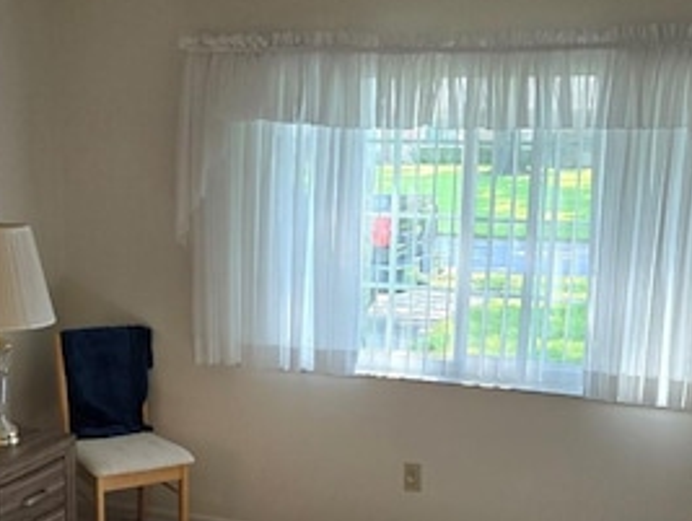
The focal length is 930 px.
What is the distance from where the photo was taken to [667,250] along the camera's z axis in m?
3.41

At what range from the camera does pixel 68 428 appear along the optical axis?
3814 mm

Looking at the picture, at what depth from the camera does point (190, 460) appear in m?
3.76

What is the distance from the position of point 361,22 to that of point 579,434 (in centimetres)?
181

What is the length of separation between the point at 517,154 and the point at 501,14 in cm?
52

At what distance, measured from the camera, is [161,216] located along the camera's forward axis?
411cm

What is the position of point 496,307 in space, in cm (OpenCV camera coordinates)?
(58, 19, 365)

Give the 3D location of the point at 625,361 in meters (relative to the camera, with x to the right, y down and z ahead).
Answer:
(1.03, 0.38, 3.50)

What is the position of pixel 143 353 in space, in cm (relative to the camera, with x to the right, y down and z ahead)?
(-90, 42, 409)

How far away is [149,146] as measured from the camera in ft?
13.5

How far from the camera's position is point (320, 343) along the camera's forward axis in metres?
3.88

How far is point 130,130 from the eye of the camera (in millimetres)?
4133

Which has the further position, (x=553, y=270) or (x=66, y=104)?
(x=66, y=104)

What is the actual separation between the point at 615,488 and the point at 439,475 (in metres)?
0.69

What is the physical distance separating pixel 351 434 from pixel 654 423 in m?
1.21

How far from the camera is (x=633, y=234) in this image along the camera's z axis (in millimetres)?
3457

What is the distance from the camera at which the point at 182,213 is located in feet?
13.2

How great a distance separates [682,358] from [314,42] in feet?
6.03

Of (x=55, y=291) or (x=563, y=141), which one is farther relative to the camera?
(x=55, y=291)

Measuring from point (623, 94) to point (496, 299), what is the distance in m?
0.86

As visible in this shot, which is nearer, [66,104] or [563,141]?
[563,141]
